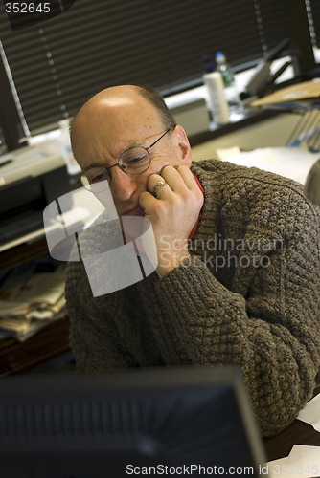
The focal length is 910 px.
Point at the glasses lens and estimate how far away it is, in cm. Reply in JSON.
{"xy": [134, 161], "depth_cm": 133.8}
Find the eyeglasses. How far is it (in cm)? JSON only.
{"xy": [125, 163], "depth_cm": 133.3}
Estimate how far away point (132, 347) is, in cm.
146.3
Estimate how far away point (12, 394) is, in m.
0.778
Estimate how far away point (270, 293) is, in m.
1.286
